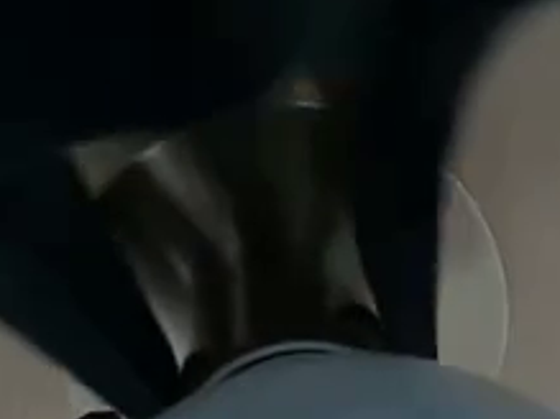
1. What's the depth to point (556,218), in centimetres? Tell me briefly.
From the viewpoint of this photo, point (556,218) is 19.4 cm away.
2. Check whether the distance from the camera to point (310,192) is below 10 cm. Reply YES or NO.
NO
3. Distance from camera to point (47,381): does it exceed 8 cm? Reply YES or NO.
YES
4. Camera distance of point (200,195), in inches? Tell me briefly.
Along the camera's viewing axis, point (200,195) is 7.1 in out.
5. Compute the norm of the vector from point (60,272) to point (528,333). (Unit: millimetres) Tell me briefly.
From point (60,272) to point (528,333) it is 122 mm.
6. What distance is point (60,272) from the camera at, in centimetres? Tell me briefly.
The distance from the camera to point (60,272) is 12.1 cm.
